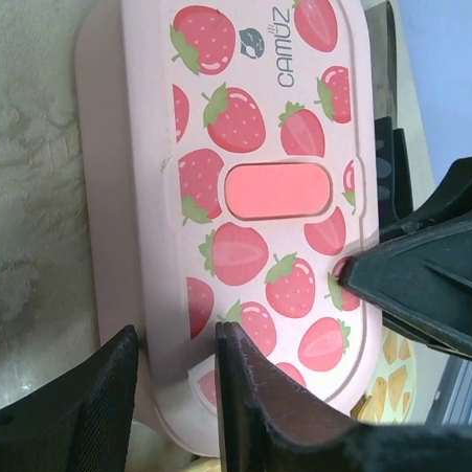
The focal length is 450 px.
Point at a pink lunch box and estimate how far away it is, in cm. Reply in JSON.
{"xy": [226, 86], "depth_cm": 15.2}
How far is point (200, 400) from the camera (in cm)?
14.7
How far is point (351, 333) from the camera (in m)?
0.179
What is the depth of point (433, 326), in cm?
17.6
